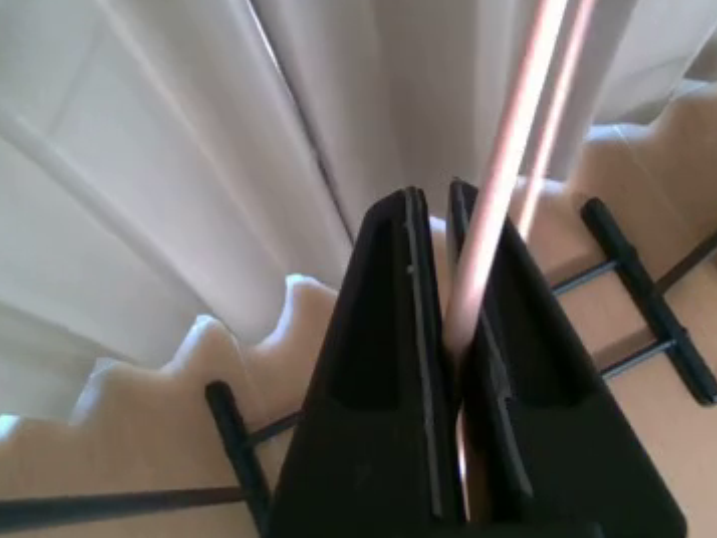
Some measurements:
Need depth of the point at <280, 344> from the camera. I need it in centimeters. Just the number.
122.2
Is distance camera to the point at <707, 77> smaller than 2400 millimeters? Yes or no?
Yes.
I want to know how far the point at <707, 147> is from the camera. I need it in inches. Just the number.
48.6
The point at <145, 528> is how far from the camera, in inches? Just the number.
45.3
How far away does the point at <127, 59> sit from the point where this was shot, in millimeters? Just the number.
618
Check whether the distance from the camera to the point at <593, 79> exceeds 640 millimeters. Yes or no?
Yes.
